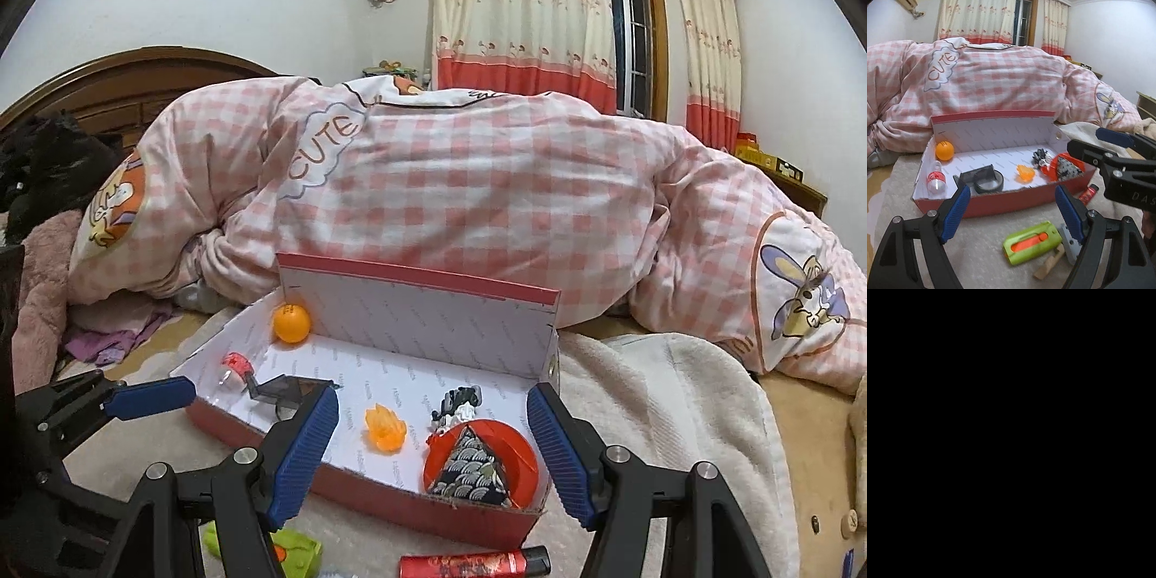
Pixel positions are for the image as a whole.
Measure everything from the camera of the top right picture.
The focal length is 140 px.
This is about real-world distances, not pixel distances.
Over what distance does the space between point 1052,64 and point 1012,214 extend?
38.3cm

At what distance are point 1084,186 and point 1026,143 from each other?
0.17 m

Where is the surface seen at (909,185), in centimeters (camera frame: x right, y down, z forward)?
(-18.9, 7.4, 19.2)

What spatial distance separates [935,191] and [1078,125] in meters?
0.43

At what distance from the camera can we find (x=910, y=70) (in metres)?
0.24

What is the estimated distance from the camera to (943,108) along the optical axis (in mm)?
242

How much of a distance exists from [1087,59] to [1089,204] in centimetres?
265.3

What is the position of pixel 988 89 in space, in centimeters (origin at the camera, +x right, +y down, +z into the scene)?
(-4.9, -11.5, 26.9)

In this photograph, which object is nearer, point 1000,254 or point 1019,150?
point 1000,254

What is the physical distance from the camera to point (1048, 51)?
2.21m

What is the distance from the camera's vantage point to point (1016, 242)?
0.13 metres

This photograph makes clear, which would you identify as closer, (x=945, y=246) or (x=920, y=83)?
(x=945, y=246)

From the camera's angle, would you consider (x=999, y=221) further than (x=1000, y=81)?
No

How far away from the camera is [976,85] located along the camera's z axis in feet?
0.86

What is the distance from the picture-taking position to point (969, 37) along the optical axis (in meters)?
1.74

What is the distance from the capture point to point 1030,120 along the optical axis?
299mm

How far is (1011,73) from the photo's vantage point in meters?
0.28

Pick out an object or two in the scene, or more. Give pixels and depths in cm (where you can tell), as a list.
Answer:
- wooden block (1050, 265)
- bulky pink checked quilt (998, 77): 27.2 cm
- small bottle (936, 179): 17.7 cm
- red dish (1073, 160)
- metal plate (1067, 241): 12.5 cm
- orange toy (1026, 172): 22.7 cm
